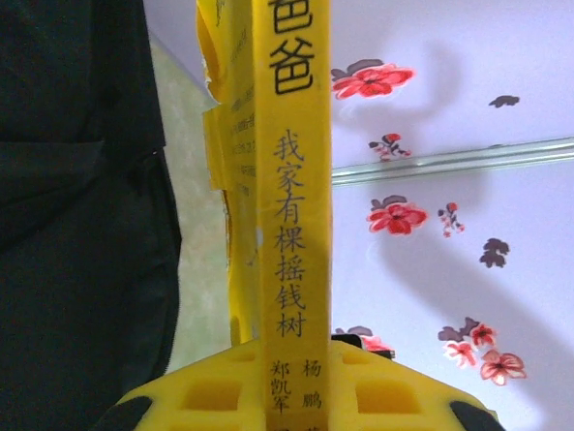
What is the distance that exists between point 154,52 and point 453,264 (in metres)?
0.610

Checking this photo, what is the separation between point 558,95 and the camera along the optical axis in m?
0.563

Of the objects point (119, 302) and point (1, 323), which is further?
point (119, 302)

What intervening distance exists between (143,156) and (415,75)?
0.402m

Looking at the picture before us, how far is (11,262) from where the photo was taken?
221 millimetres

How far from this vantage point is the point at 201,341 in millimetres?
475

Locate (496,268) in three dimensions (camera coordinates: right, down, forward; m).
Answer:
(0.383, 0.097, 0.684)

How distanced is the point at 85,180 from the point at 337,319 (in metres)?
0.604

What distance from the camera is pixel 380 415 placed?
0.060 m

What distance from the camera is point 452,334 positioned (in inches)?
26.72

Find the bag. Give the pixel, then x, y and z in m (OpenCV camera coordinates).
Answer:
(73, 228), at (-0.147, 0.009, 0.263)

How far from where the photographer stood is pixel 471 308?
2.229 ft

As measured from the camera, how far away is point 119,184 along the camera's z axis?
0.287 metres

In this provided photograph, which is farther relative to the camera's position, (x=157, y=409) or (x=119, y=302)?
(x=119, y=302)

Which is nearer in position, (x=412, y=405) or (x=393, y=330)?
(x=412, y=405)

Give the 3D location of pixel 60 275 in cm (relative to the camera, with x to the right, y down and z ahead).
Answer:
(-14.8, 3.9, 25.0)

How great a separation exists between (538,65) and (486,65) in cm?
7.0

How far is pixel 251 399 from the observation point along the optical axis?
6.4cm
